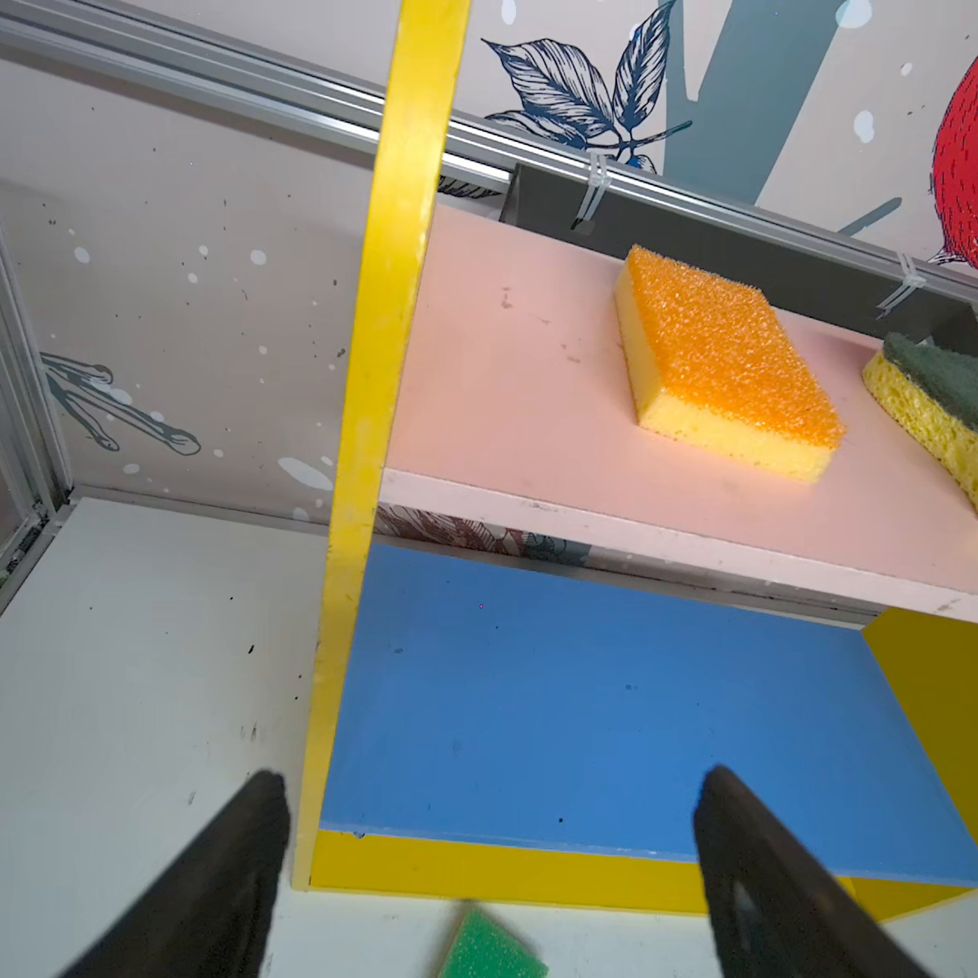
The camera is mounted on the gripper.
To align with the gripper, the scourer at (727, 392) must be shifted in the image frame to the left.
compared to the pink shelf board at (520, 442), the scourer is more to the right in this shot.
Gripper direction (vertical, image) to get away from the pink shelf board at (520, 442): down.
